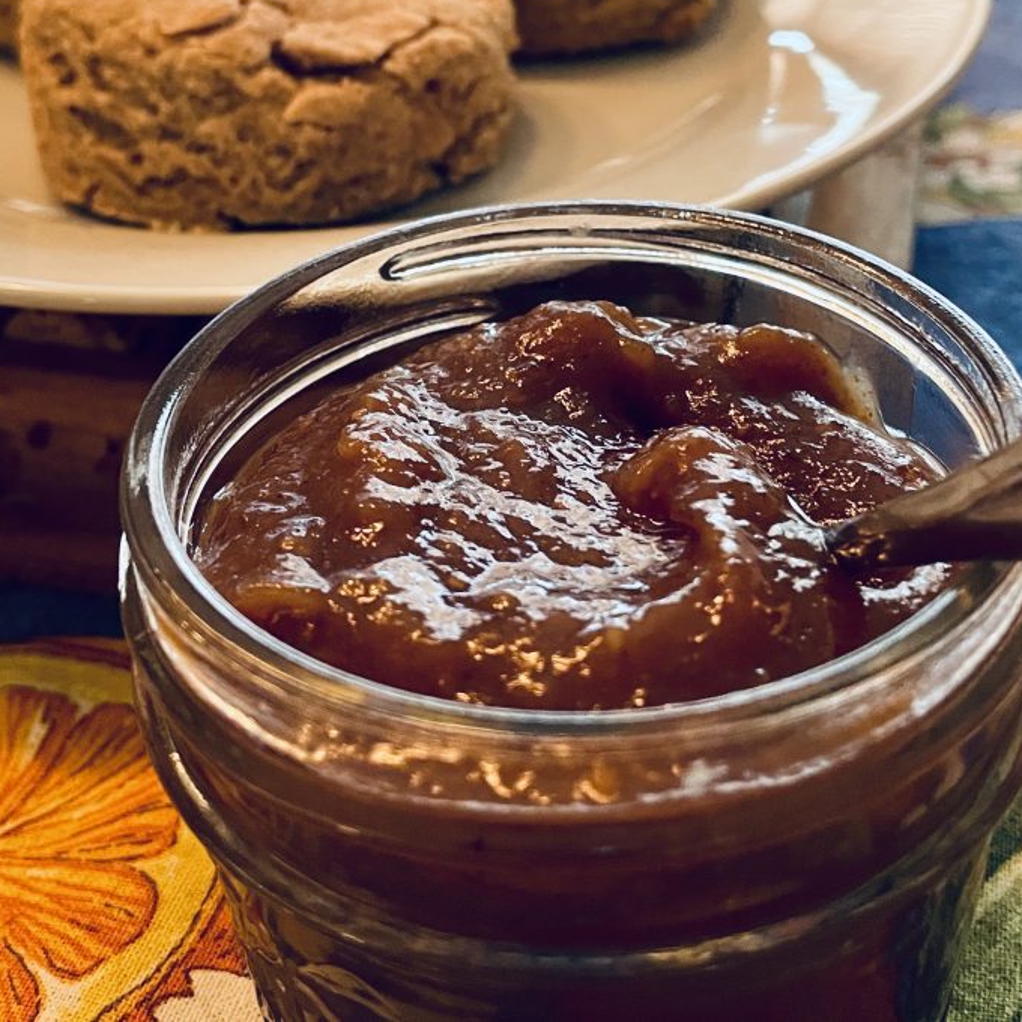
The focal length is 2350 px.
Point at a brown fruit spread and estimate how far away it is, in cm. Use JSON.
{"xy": [571, 513], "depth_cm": 18.7}
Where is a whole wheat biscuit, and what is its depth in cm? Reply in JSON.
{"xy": [260, 65], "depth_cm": 28.9}
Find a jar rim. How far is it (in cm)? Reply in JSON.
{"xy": [447, 713], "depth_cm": 16.6}
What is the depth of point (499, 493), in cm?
18.7
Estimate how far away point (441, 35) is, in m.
0.29
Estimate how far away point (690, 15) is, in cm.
34.7
